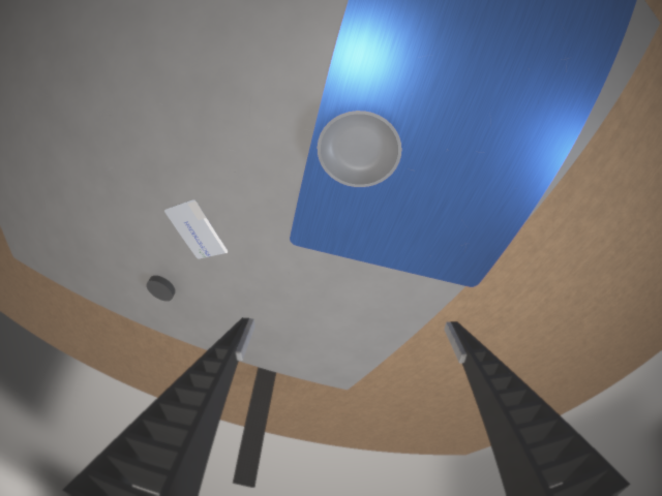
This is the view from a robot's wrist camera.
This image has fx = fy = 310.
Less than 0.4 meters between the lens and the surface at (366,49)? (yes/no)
Yes.
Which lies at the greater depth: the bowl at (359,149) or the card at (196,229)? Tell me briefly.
The card is deeper.
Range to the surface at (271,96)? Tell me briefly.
Close to 0.256 meters.
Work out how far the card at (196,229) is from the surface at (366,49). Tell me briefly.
Roughly 0.286 meters.
